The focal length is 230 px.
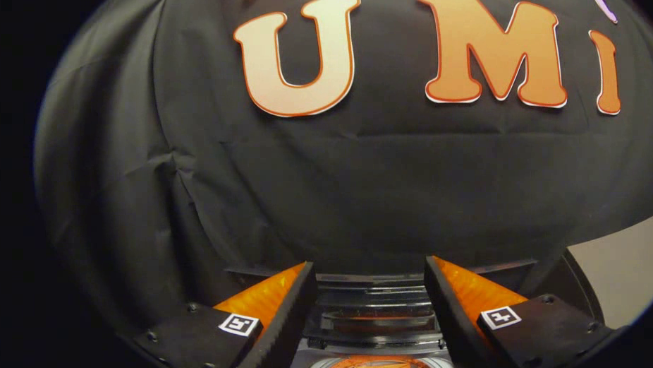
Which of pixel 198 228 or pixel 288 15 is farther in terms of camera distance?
pixel 198 228

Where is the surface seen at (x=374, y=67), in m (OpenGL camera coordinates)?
(0.084, 0.261, -0.383)

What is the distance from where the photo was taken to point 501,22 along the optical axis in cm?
23.2

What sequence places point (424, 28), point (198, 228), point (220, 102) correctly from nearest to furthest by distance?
point (424, 28)
point (220, 102)
point (198, 228)

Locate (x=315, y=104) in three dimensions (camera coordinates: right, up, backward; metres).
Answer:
(-0.028, 0.191, -0.458)

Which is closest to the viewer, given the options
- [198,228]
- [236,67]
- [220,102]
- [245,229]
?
[236,67]

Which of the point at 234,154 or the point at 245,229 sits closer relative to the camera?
the point at 234,154

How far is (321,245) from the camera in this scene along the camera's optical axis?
66.7 centimetres

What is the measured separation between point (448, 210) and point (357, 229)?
24.5 centimetres

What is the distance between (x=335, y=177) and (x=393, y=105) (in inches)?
9.06

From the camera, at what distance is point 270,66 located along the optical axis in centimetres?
44.3

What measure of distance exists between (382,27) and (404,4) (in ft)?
0.27

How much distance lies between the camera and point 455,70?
332 millimetres

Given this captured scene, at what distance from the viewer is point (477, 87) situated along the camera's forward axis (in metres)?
0.33

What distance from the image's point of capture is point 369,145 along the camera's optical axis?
0.47 metres

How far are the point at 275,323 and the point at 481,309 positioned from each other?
90mm

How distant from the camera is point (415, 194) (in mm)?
494

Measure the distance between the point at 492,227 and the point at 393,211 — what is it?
0.928 feet

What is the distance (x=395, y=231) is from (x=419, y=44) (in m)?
0.51

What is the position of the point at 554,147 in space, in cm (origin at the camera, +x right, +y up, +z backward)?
(52.9, 8.6, -32.0)

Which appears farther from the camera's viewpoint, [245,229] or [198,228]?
[245,229]

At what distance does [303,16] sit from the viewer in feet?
1.19

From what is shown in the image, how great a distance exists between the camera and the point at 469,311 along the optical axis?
2.69 inches
